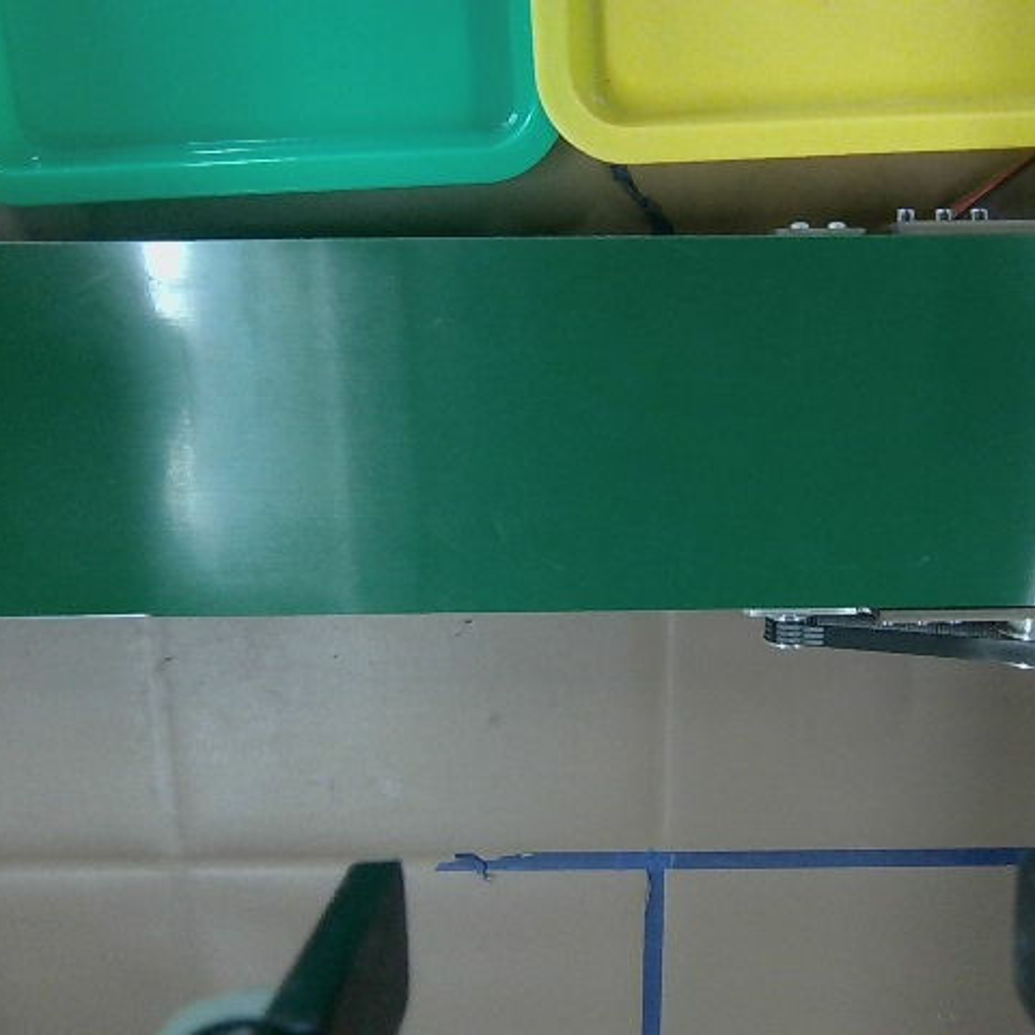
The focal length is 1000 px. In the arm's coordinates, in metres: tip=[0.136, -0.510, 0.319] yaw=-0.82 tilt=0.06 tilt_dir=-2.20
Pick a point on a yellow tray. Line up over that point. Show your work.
Yellow tray: at (650, 80)
Going straight down, the gripper lands at: (656, 568)
Error right in the image ≈ 0.003 m
Error up in the image ≈ 0.202 m
Image right, in the arm's axes = (cos(yaw), sin(yaw)) = (cos(-0.82), sin(-0.82)) = (0.682, -0.731)
Image up, in the arm's axes = (-sin(yaw), cos(yaw)) = (0.731, 0.682)
Move = error right × image right + error up × image up = 0.003 × (0.682, -0.731) + 0.202 × (0.731, 0.682) = (0.150, 0.136) m
New position = tip + move = (0.136, -0.510) + (0.150, 0.136) = (0.286, -0.374) m
Length of the move = √(0.150² + 0.136²) = 0.202 m
Lined up already (within 0.02 m)? 0.202 ≥ 0.02, so no
